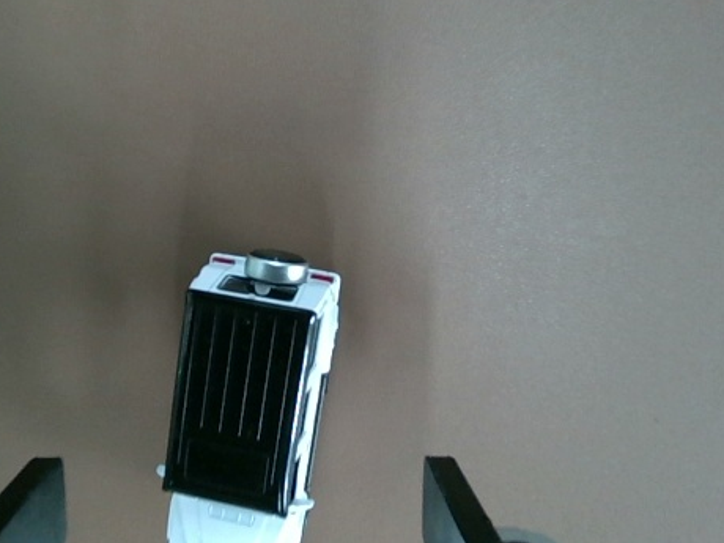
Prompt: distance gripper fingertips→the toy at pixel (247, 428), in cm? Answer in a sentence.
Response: It measures 3.2 centimeters.

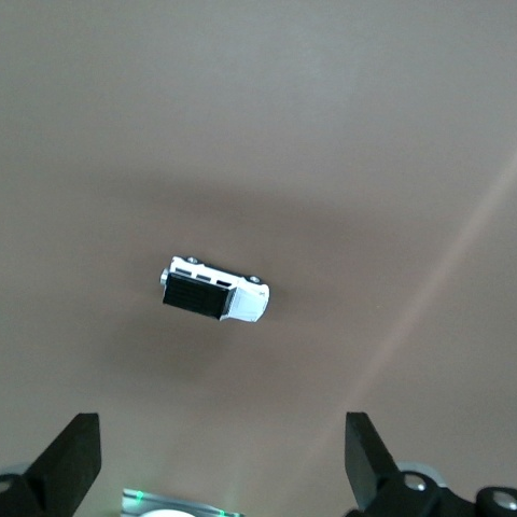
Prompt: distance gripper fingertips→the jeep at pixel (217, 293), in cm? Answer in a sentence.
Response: It measures 32.7 centimeters.

